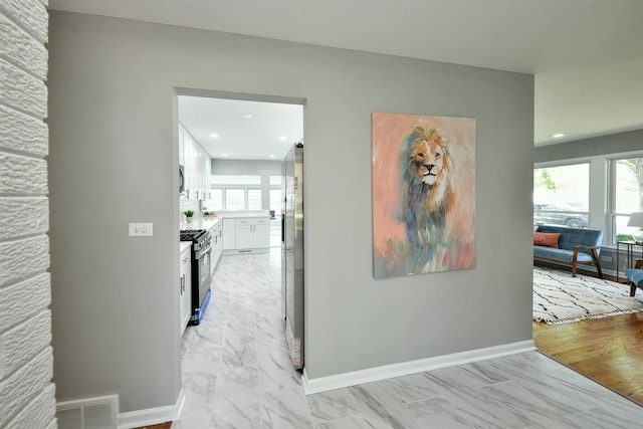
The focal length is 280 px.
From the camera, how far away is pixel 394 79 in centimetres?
217

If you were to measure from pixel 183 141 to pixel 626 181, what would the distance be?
7.68 metres

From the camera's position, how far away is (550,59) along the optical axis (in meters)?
2.28

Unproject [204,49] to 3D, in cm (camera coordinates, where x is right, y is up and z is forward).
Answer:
(-77, 109, 184)

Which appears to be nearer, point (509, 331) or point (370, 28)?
point (370, 28)

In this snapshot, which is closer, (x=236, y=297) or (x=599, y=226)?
(x=236, y=297)

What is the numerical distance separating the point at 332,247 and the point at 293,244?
0.37 metres

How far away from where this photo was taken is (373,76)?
2.12 meters

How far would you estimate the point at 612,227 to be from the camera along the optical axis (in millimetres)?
5102

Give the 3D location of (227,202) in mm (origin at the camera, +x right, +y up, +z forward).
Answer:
(-2775, 356, 8211)

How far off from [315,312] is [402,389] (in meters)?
0.86

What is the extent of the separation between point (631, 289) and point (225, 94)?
578 cm

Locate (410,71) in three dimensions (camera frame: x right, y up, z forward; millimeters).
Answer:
(703, 1129, 2199)

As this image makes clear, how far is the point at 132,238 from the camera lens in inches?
69.6

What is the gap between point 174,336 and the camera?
1.84 metres

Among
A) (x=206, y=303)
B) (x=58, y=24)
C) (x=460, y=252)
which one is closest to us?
(x=58, y=24)

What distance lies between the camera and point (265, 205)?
329 inches

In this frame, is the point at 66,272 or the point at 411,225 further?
the point at 411,225

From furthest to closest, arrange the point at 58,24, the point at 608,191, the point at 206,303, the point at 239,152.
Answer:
the point at 239,152, the point at 608,191, the point at 206,303, the point at 58,24

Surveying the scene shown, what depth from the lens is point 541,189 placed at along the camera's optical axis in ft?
21.0

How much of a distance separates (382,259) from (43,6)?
2.10m

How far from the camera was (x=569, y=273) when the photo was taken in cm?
517

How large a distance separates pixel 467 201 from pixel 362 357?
1.54 metres
